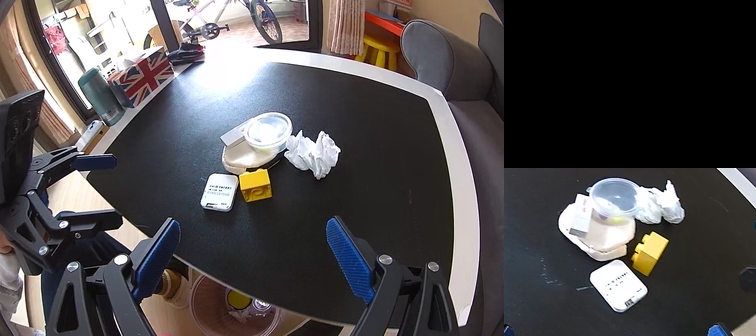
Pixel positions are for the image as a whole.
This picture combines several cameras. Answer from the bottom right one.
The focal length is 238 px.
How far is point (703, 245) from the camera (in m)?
0.29
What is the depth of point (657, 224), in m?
0.30
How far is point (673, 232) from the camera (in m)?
0.29
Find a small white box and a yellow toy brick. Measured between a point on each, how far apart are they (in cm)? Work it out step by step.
Small white box: at (581, 217), depth ~ 24.1 cm
Yellow toy brick: at (650, 248), depth ~ 22.8 cm
Difference in the image plane ~ 7.6 cm
Depth difference = 24.1 - 22.8 = 1.3 cm
Straight-line distance = sqrt(difference in the image plane**2 + depth difference**2) = sqrt(7.6**2 + 1.3**2) = 7.7 cm
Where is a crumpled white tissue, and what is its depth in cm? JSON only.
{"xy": [662, 203], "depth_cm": 26.1}
